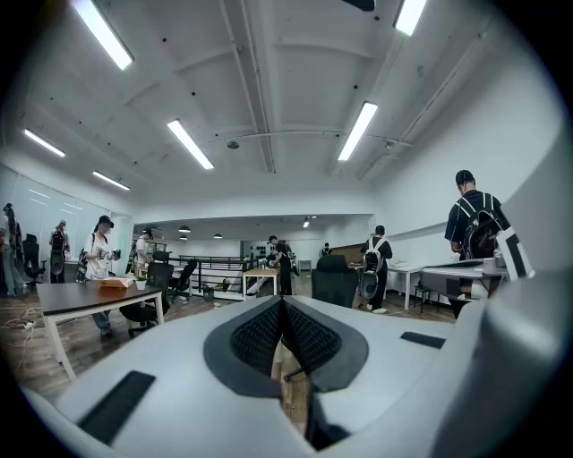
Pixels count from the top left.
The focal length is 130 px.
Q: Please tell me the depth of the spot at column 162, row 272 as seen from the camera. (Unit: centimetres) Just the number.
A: 143.7
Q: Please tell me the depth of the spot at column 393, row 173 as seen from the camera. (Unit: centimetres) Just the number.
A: 258.7
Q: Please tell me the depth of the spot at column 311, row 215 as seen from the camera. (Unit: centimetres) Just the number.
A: 345.3
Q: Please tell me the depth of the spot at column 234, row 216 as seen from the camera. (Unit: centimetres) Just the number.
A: 344.0
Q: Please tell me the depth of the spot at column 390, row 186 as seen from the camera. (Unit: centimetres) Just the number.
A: 276.3
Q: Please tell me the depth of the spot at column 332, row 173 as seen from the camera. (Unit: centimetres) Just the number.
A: 343.5
